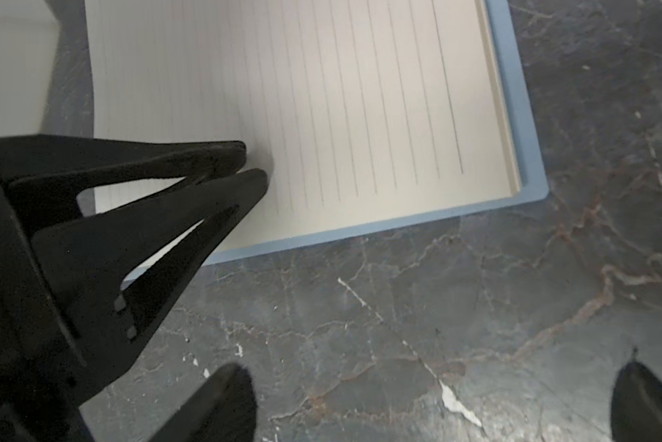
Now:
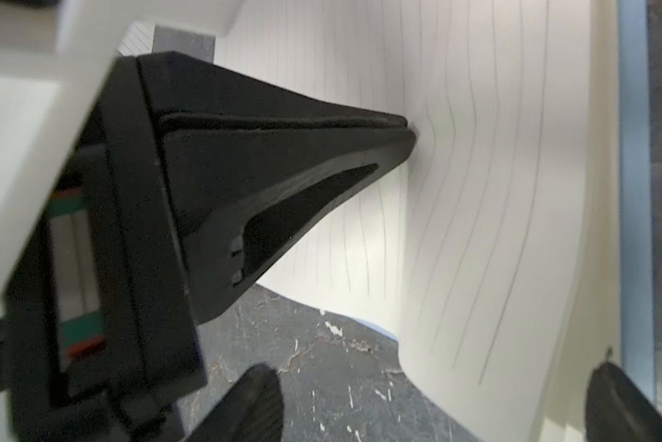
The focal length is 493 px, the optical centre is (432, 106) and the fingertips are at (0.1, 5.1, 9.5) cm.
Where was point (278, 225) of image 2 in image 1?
[160, 282]
